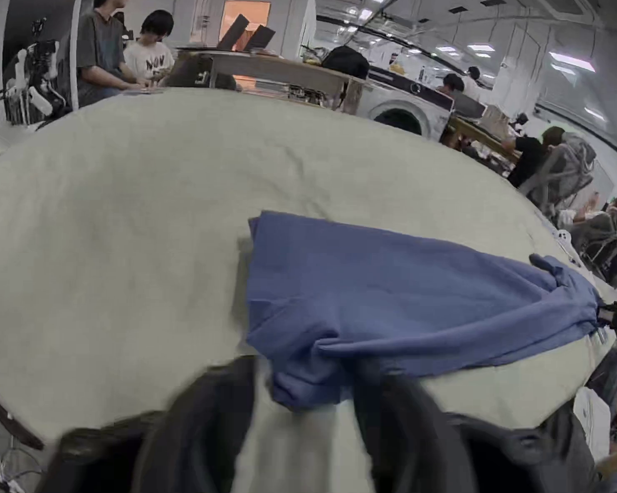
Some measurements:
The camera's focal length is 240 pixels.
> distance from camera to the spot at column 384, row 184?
about 0.316 metres
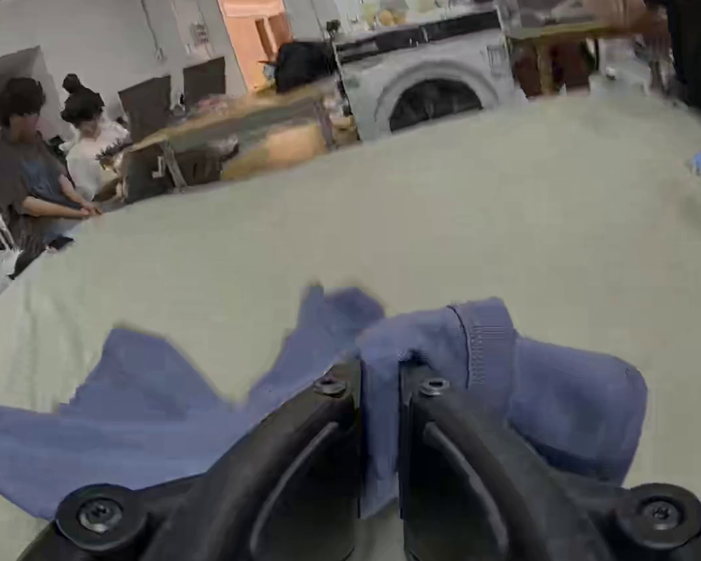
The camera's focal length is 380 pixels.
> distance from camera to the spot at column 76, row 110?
about 1.514 metres
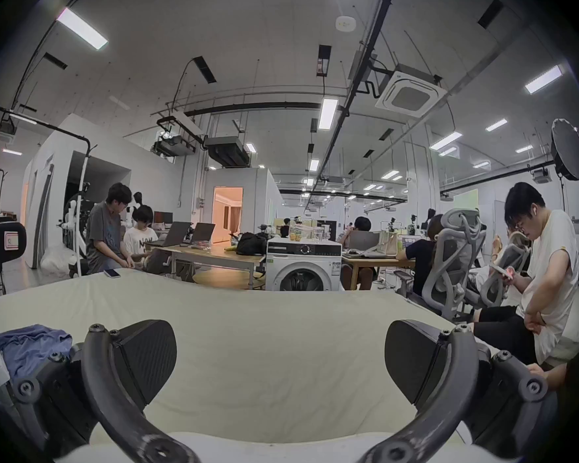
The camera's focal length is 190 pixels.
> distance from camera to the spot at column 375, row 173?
about 7.141 metres
